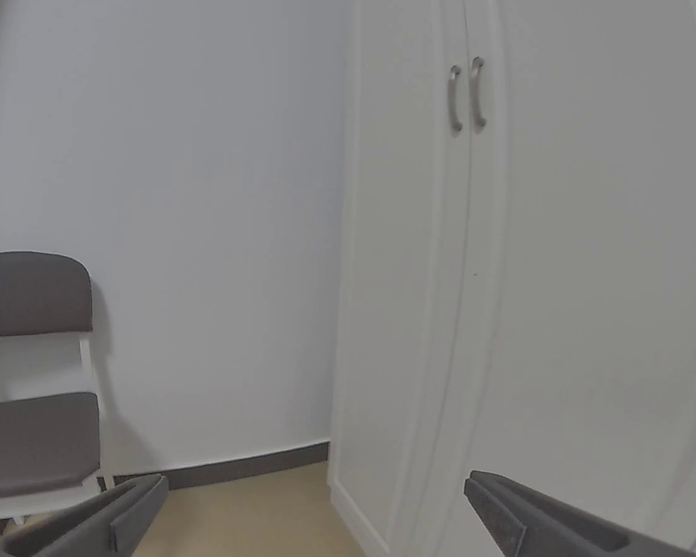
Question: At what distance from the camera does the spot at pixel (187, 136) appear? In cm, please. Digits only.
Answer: 78.8

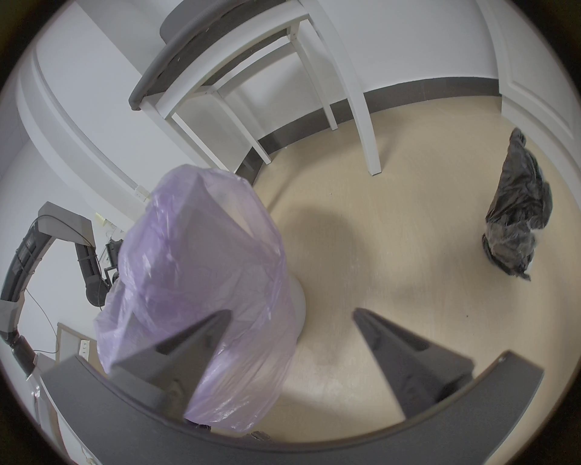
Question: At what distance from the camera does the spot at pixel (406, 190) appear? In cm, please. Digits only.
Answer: 27.1

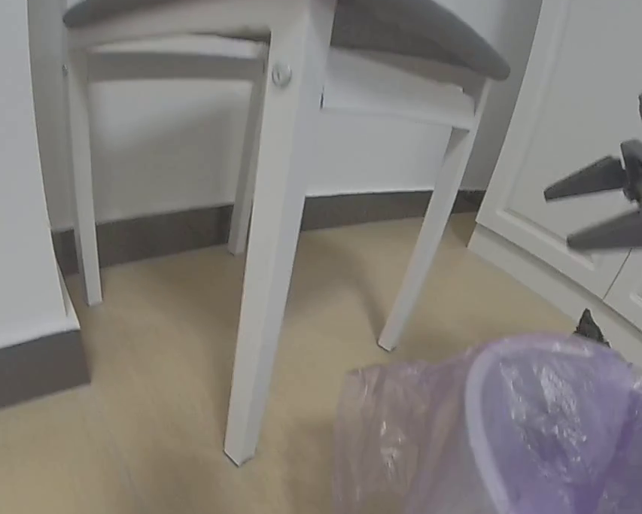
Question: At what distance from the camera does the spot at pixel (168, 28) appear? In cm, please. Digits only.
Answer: 26.6

